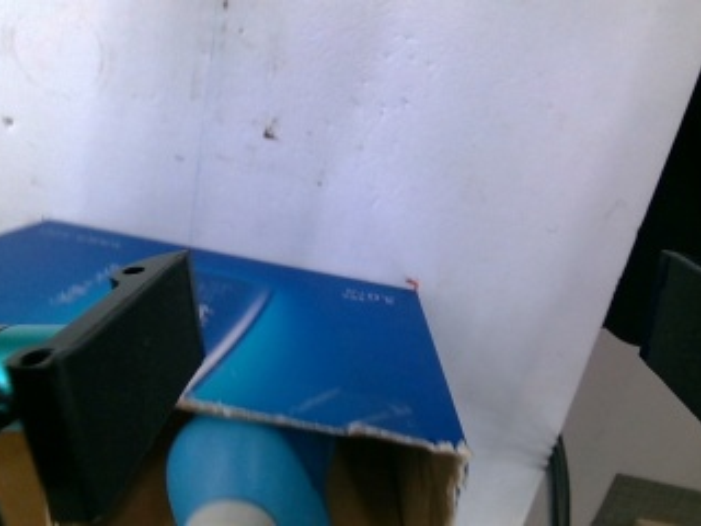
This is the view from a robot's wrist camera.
distance from the spot at (x=535, y=235) to the bottle at (x=244, y=470) (inches): 9.4
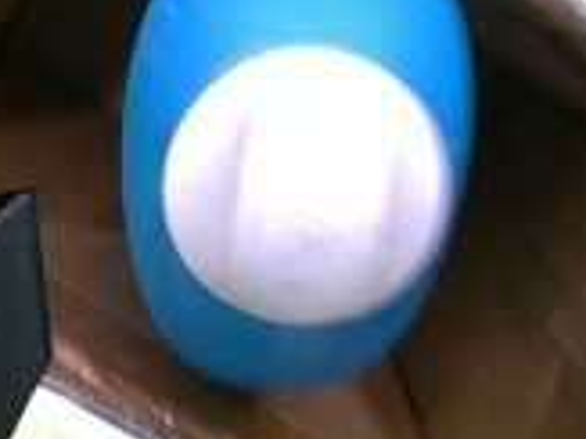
distance from the bottle at (x=300, y=214) to the spot at (x=415, y=124) (inches): 0.8
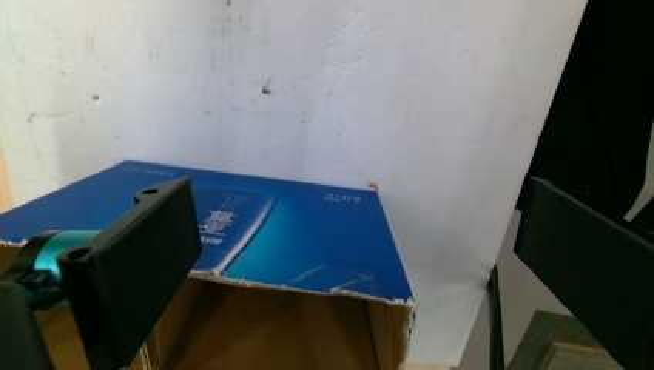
distance from the spot at (x=478, y=281) to the spot at (x=460, y=299) (inches): 1.2
